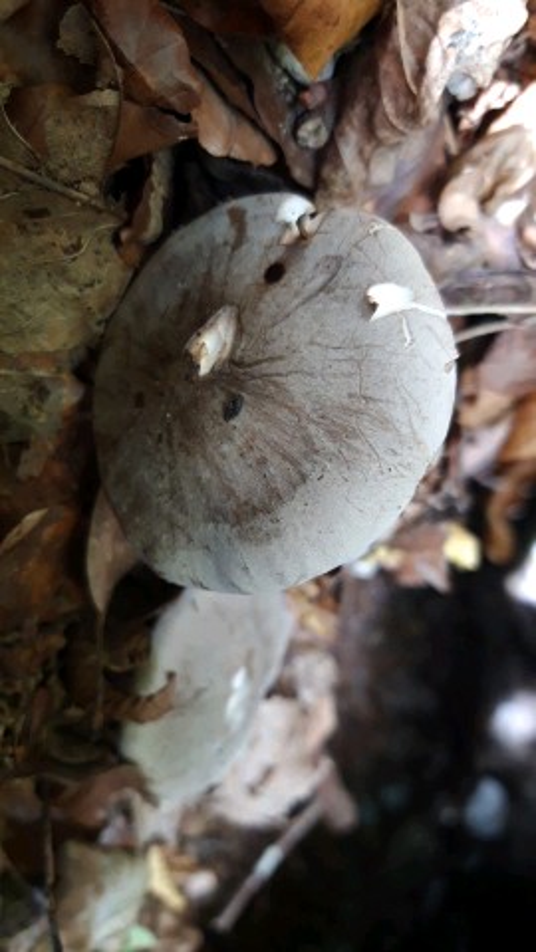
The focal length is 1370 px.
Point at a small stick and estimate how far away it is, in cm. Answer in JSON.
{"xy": [268, 865], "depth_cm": 40.6}
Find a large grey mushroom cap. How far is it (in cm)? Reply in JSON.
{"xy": [270, 397], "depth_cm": 26.5}
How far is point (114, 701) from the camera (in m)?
0.330
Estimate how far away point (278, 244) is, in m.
0.276
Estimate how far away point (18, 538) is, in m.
0.308
